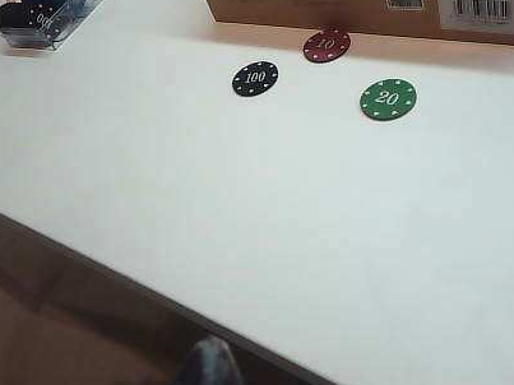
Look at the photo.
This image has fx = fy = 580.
Are my finger tips less than 20 cm off from the black chip at <255, 78>?
A: No B: Yes
=> A
Estimate the left/right move needed to align the gripper with the green chip at <387, 100>.
A: left: 8.7 cm B: right: 8.7 cm
=> B
Find the left/right offset of the red chip at <329, 43> relative to the tips of the gripper.
A: right: 5.3 cm B: left: 5.3 cm
=> A
How far in front of the tool tip does the red chip at <329, 43> sit along the gripper's axis, ignoring sideways offset?
A: 65.4 cm B: 20.6 cm C: 116.6 cm D: 36.7 cm
=> D
